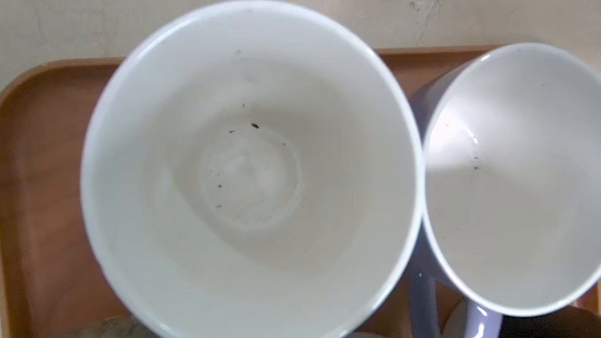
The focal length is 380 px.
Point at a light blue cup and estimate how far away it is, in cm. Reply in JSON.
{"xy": [251, 183], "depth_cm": 18.3}
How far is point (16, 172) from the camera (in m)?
0.169
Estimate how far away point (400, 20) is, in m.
0.215
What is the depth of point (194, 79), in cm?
10.5
